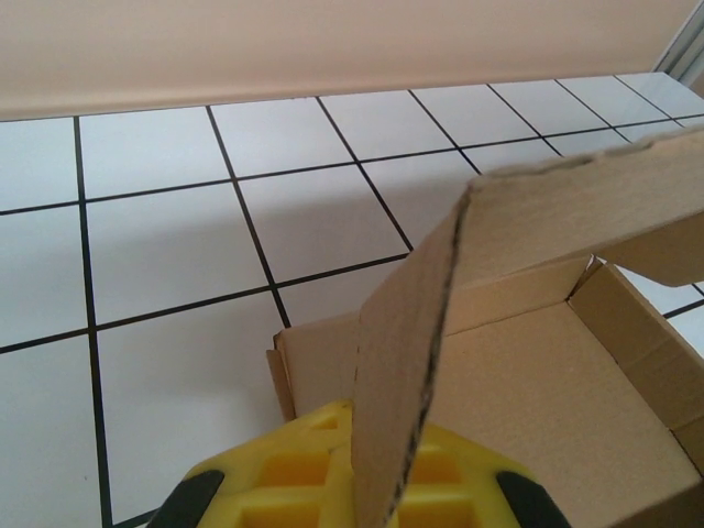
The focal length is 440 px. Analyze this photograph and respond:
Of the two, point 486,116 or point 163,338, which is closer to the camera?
point 163,338

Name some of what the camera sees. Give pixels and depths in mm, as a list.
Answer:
- paper box [528, 396]: 239 mm

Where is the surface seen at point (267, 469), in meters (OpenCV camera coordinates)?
(-0.013, 0.033, 0.070)

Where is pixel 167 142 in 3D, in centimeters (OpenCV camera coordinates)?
(-14.0, -9.5, 33.3)

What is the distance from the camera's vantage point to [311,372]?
0.667 feet

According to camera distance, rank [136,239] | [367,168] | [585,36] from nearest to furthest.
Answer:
[136,239]
[367,168]
[585,36]

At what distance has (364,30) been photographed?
407 millimetres

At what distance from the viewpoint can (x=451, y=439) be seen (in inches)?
2.90

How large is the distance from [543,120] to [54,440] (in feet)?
1.565

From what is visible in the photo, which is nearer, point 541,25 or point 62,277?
point 62,277

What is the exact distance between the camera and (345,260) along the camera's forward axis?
0.943 feet

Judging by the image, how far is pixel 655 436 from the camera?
23.1 centimetres

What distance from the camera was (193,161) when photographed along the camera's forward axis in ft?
1.063

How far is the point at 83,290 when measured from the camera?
0.799 feet

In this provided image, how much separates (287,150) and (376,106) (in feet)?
0.370

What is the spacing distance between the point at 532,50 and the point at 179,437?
1.745 ft

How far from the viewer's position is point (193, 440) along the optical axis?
8.03 inches

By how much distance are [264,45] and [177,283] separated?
243 millimetres
